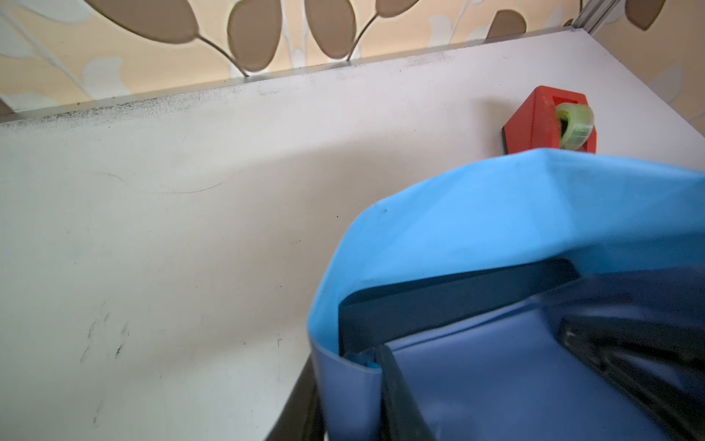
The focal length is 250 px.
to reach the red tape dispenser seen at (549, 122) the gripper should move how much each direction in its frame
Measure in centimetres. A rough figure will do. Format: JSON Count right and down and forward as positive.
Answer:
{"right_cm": 22, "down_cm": -6, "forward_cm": 21}
